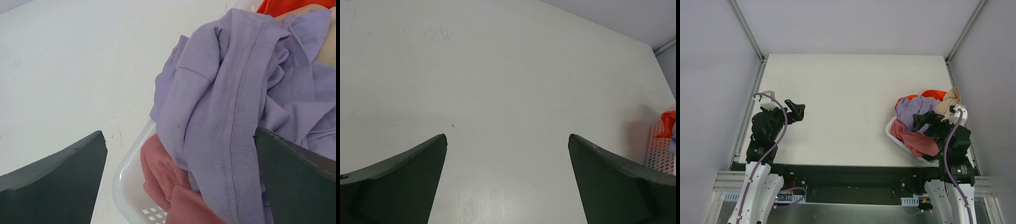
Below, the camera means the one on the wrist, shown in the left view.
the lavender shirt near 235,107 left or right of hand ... Right
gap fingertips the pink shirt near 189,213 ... 11.2 centimeters
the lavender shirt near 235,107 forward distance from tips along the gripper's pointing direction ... 3.6 centimeters
